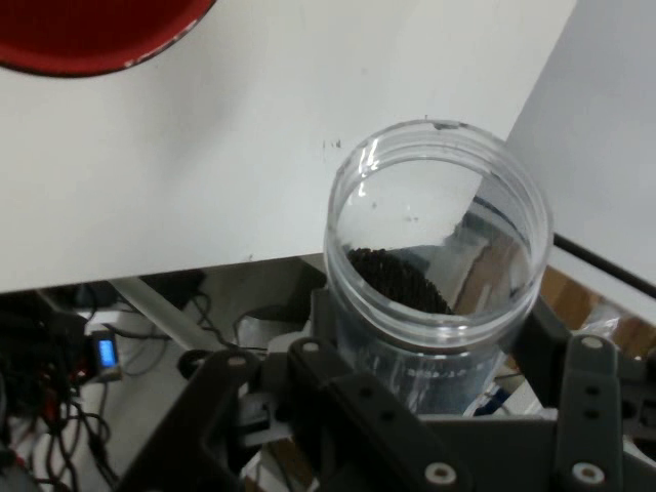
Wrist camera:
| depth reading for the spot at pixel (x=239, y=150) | 411 millimeters |
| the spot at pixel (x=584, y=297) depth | 1236 millimeters |
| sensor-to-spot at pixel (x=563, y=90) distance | 1046 millimeters |
